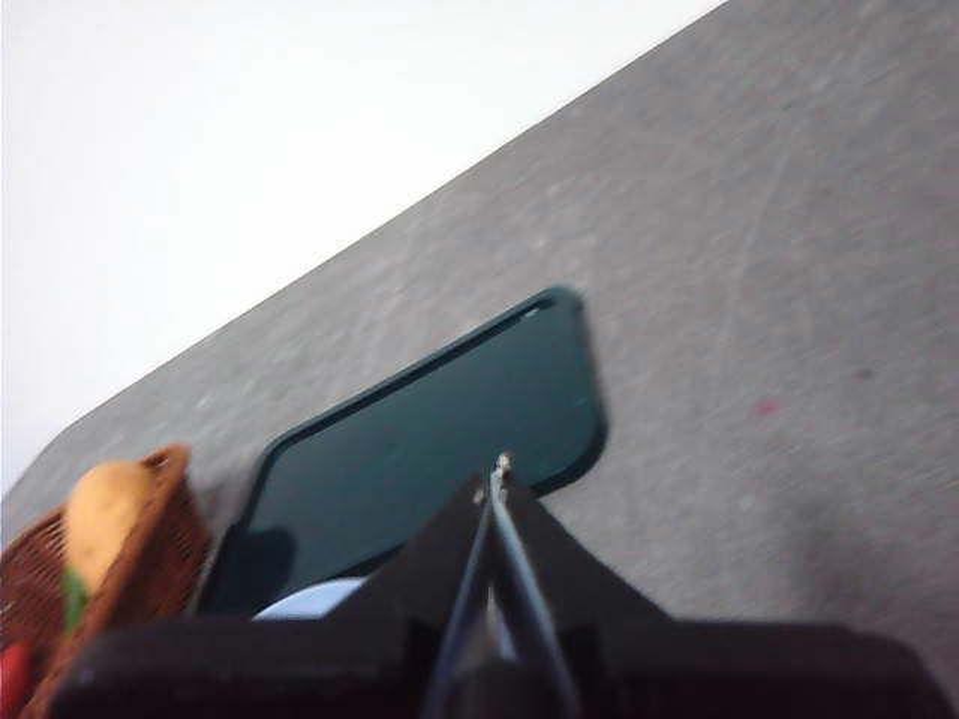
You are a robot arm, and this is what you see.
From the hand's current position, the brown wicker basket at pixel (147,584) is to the left.
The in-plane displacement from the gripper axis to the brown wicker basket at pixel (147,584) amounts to 196 mm left and 188 mm down.
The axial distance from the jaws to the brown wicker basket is 209 mm.
